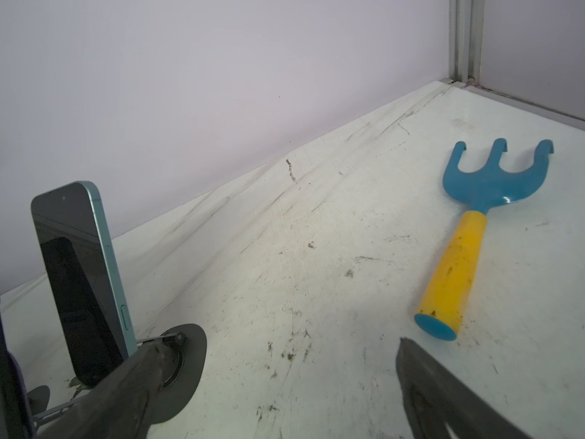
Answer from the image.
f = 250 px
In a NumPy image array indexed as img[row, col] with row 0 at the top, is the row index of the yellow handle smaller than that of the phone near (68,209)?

No.

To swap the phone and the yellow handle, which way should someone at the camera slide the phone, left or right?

Right.

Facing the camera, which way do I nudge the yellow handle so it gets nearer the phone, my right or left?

Right.

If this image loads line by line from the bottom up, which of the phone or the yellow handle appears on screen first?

The yellow handle.

